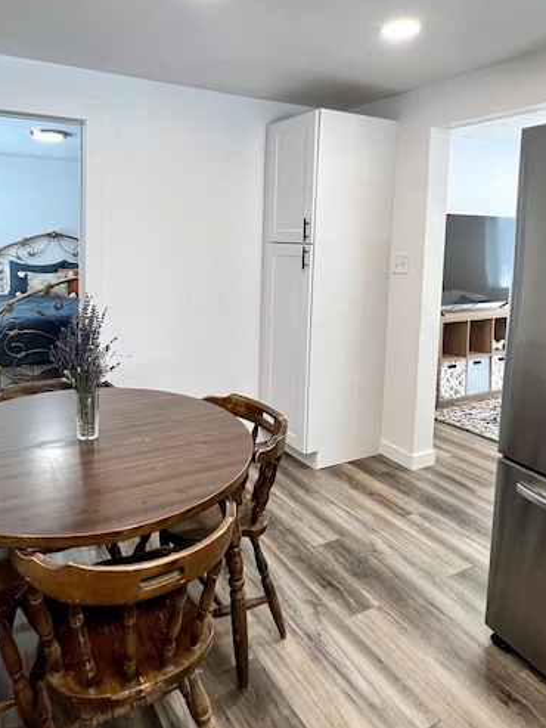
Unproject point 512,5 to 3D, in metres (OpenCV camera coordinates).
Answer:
(0.95, -1.44, 1.98)

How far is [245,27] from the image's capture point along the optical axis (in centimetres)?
212

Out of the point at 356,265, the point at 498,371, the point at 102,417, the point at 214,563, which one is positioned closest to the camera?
the point at 214,563

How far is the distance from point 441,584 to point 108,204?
8.51ft

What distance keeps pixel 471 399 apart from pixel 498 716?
3.75m

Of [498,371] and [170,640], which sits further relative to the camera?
[498,371]

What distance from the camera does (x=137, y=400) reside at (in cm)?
223

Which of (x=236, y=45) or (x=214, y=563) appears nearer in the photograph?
(x=214, y=563)

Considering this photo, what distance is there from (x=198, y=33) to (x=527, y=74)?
5.56 ft

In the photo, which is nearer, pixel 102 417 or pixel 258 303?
pixel 102 417

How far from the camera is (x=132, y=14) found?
6.37 ft

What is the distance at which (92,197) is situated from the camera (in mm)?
2816

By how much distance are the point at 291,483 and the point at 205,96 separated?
2.54 m

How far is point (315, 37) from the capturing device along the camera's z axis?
228 centimetres

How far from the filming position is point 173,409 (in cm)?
212

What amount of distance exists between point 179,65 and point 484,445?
11.5ft

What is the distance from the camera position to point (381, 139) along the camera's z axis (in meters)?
3.29

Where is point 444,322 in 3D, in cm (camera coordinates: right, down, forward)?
(155, -44, 500)

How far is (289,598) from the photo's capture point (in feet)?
7.76

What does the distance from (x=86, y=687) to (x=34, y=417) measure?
0.98m

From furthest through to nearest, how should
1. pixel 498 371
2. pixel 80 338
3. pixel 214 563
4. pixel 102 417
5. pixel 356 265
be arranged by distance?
1. pixel 498 371
2. pixel 356 265
3. pixel 102 417
4. pixel 80 338
5. pixel 214 563

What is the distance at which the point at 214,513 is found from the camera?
6.60 ft

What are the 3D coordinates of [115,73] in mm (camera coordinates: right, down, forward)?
(-934, -1733, 2711)
